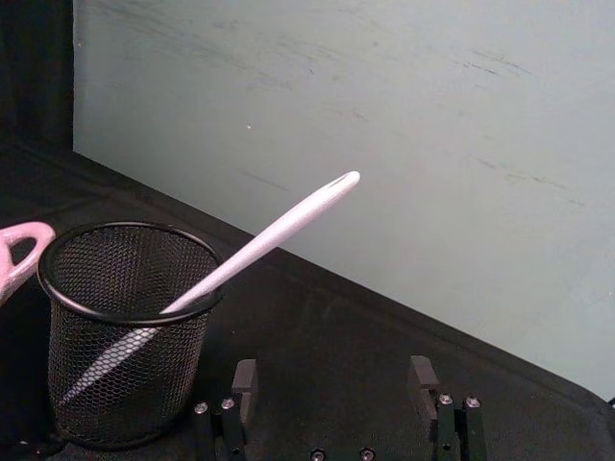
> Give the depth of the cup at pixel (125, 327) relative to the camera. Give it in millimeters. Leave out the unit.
163
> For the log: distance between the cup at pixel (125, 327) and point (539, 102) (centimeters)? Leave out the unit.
64.8
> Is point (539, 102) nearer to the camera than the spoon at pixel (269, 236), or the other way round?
spoon at pixel (269, 236)
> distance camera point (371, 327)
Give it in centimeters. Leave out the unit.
37.3
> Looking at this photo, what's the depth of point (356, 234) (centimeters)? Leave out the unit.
74.9
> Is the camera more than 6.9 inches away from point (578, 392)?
Yes.
